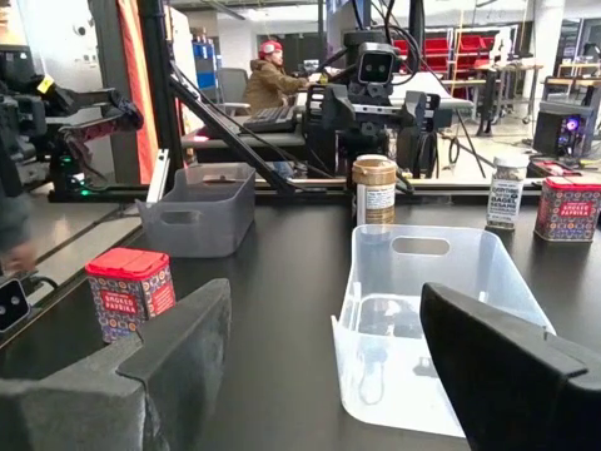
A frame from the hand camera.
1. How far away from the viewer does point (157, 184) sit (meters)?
around 0.700 m
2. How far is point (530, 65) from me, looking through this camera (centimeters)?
around 380.9 cm
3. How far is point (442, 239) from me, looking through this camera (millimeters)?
around 414 mm
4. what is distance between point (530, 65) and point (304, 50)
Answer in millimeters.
around 2103 mm
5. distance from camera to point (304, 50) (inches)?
around 146.0 in
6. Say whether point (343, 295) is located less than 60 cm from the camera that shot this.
yes
